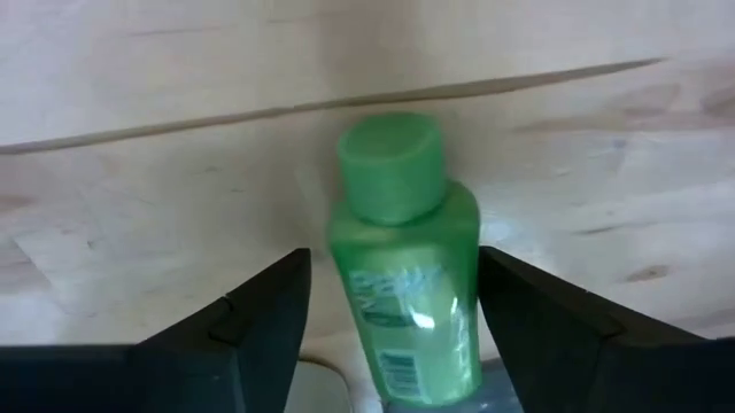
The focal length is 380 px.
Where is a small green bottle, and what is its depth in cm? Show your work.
Position in the image: (401, 264)
Opposite edges: (334, 260), (478, 259)
Apparent size = √((478 - 334)² + (260 - 259)²) = 144 px
Actual size ≈ 3.4 cm
Depth = focal length · actual size / apparent size = 380 · 3.4 / 144 = 9.0 cm
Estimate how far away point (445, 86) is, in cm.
8.8
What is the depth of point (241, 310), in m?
0.068
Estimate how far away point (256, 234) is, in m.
0.107
